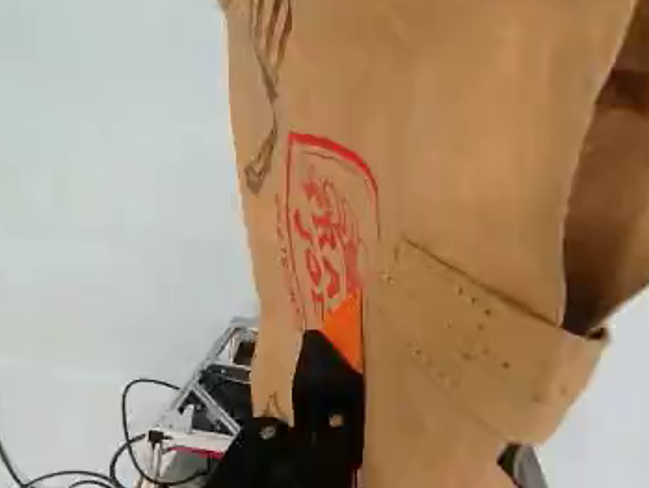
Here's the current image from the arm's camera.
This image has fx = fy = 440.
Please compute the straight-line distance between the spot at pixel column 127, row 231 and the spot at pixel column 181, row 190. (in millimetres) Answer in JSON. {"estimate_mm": 197}
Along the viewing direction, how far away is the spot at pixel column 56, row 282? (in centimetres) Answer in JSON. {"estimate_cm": 134.9}
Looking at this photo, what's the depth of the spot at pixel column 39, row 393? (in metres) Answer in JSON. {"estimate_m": 1.416}
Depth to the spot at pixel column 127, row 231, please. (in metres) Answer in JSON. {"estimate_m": 1.305}
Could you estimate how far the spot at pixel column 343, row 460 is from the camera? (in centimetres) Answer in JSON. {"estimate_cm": 11.9}
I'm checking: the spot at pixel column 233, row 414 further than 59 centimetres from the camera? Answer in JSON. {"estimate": true}
